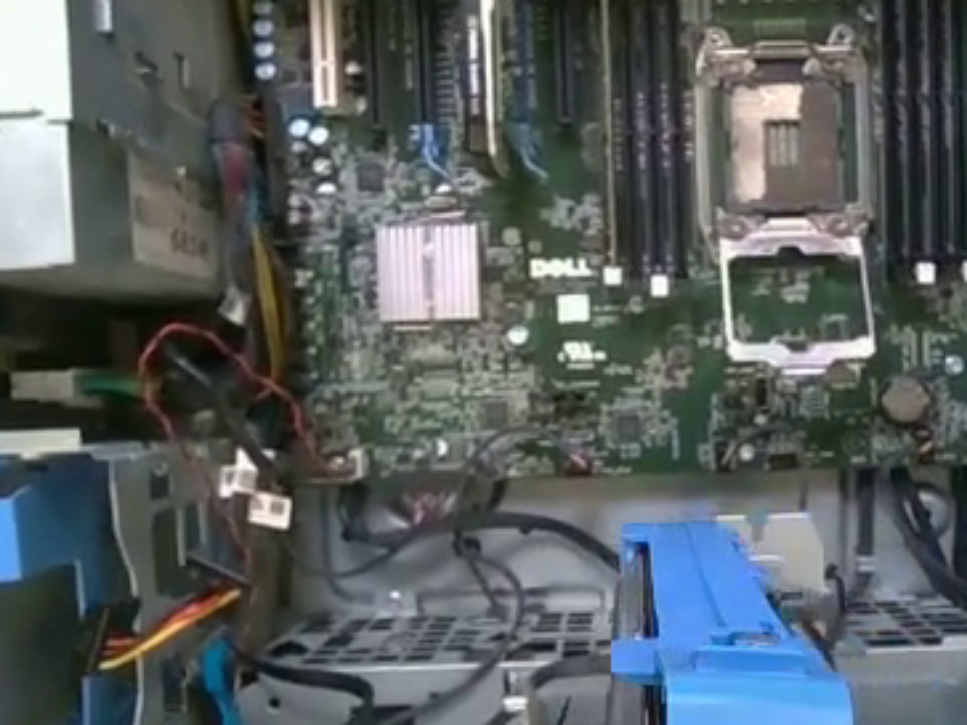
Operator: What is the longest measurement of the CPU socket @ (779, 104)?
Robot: 14.7 cm
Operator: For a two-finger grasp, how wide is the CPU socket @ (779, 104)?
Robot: 7.4 cm
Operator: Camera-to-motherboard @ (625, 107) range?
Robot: 45.5 cm
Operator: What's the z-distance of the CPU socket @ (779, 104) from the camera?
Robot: 45.7 cm
